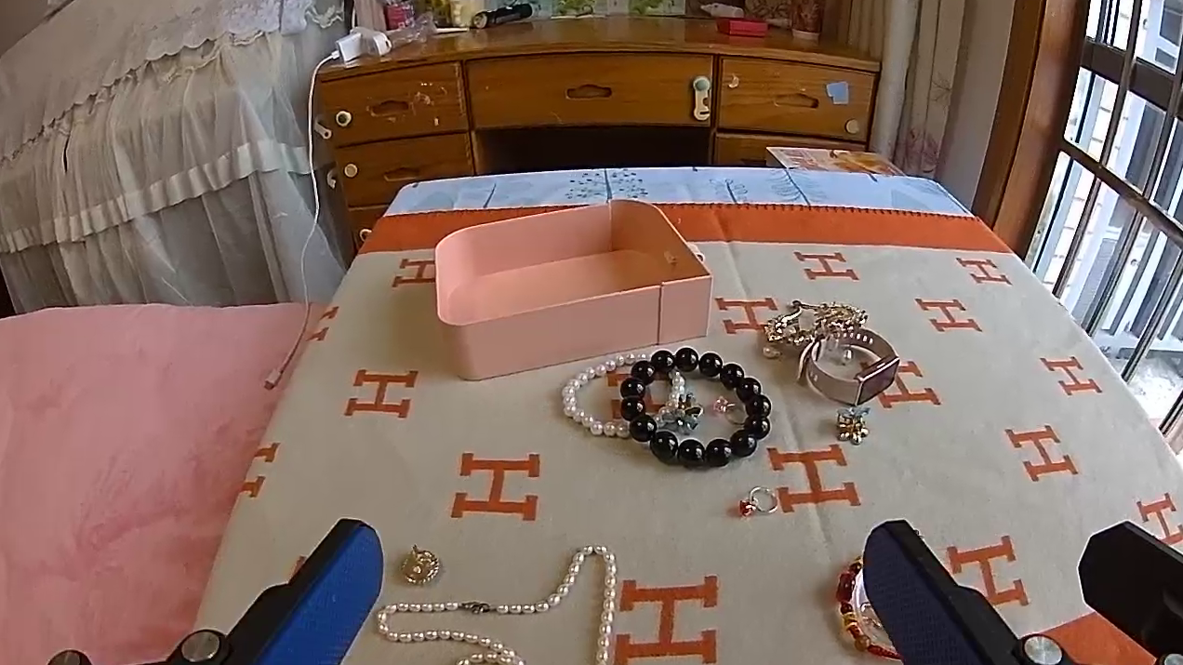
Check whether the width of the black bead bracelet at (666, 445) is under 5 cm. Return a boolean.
false
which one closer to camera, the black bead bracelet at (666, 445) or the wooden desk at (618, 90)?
The closer one is the black bead bracelet.
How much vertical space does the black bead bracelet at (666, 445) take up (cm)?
It stands 1.7 cm high.
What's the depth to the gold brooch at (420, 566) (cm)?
Roughly 26.1 cm.
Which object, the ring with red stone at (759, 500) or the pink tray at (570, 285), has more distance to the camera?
The pink tray.
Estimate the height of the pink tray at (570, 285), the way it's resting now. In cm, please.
It stands 4.6 cm high.
